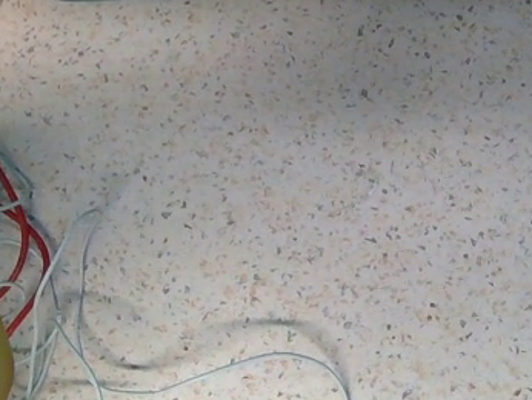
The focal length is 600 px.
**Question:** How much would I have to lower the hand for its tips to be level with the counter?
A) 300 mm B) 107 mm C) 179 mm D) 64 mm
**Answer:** C

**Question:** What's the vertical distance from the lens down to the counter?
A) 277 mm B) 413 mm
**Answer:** A

